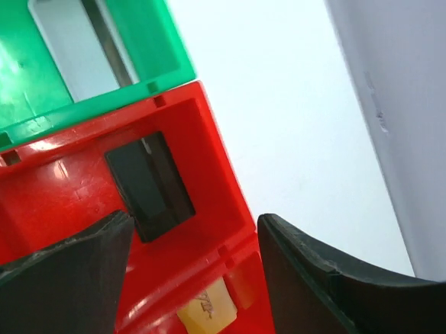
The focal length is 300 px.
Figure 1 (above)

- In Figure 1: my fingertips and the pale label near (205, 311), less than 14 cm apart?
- no
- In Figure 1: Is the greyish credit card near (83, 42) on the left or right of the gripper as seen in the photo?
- left
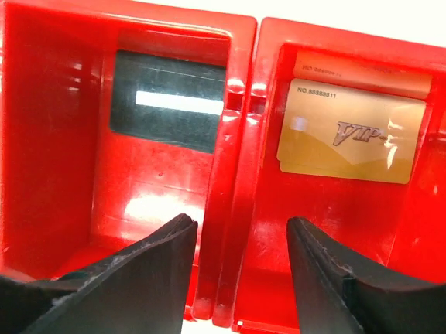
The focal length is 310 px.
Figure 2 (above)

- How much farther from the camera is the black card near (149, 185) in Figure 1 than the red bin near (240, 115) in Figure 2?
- 13.3 cm
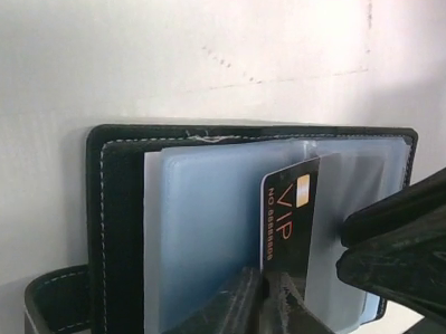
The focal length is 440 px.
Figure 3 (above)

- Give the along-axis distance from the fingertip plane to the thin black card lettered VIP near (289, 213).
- 2.0 cm
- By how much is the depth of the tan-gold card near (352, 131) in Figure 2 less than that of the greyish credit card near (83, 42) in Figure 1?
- 3.6 cm
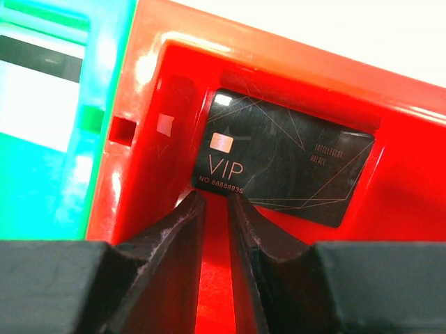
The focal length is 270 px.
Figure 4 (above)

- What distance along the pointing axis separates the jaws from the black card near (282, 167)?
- 1.0 cm
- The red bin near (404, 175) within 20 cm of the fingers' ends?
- yes
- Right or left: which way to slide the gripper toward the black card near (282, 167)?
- right
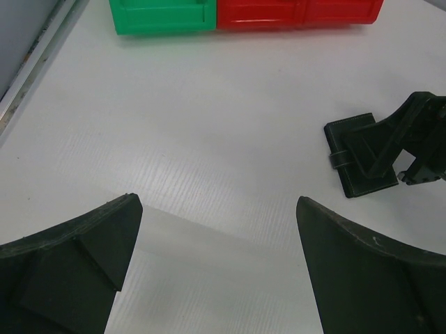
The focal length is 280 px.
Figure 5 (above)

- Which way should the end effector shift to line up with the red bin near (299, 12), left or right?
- right
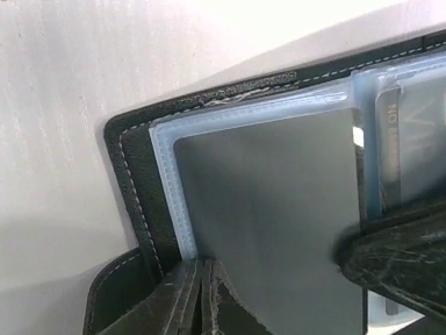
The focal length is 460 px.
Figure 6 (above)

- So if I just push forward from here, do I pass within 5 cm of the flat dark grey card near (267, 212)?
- yes
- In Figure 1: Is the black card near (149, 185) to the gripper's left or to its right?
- left
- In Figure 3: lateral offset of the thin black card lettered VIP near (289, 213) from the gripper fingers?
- right: 0.9 cm
